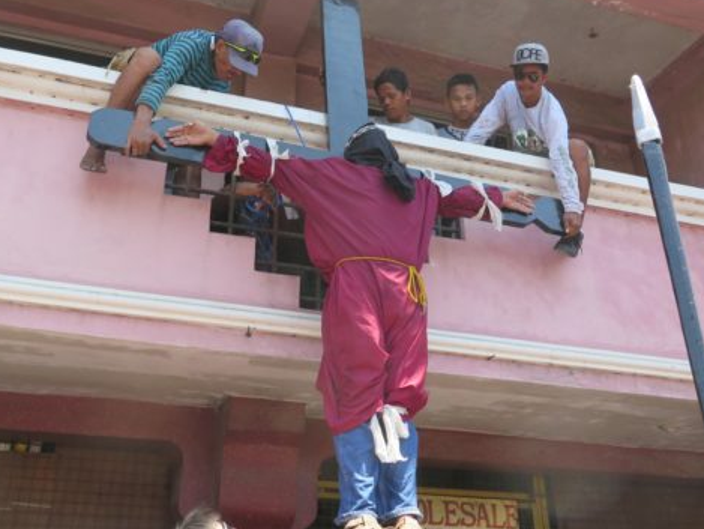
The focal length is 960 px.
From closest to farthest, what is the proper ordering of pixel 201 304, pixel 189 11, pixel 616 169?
1. pixel 201 304
2. pixel 189 11
3. pixel 616 169

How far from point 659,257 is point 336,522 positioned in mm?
2924

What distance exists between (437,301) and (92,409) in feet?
6.57

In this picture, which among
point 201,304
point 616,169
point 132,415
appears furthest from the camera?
point 616,169

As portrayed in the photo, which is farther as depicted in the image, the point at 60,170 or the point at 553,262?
the point at 553,262

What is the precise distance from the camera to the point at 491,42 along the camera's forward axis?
7685 mm

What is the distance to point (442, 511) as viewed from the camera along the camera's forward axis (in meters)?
6.20

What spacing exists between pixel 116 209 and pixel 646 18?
467cm

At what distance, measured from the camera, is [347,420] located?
3.78m

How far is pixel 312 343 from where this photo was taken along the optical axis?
4567 mm

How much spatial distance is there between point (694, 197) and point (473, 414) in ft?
6.26

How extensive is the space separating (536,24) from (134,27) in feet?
10.2

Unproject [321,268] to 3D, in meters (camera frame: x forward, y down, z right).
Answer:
(4.33, 0.02, -0.14)

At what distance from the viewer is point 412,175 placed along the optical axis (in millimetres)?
4629

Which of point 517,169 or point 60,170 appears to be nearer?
point 60,170

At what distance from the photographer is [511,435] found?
620 cm

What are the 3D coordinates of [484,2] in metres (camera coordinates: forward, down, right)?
(7.25, -2.00, 1.01)

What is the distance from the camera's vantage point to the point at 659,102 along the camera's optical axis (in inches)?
313

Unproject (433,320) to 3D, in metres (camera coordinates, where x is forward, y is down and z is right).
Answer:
(4.91, 0.29, 0.41)

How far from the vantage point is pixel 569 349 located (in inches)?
201

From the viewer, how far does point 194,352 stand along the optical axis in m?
4.48

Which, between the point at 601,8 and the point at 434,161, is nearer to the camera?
the point at 434,161

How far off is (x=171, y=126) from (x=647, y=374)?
2.87m
